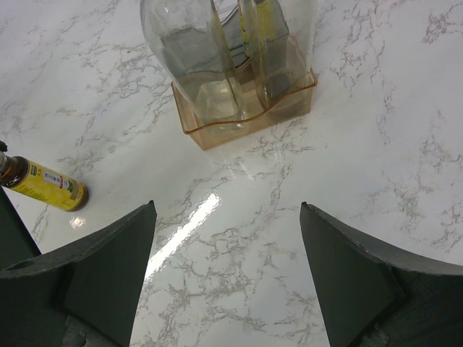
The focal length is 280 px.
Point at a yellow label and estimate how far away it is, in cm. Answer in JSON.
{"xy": [44, 184], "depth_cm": 33.1}
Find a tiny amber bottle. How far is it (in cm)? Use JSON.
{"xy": [26, 177], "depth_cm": 30.9}
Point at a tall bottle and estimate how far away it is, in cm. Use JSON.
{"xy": [182, 29], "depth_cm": 22.8}
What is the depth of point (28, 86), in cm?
50.0
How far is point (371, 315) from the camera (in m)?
0.08
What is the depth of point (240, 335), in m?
0.31
